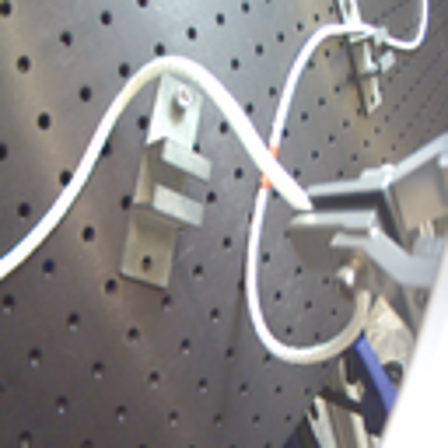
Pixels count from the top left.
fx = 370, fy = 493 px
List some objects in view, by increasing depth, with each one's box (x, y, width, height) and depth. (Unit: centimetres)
1. metal clip bracket: [122, 77, 88, 210]; 17.4 cm
2. metal clip bracket: [340, 0, 56, 116]; 31.1 cm

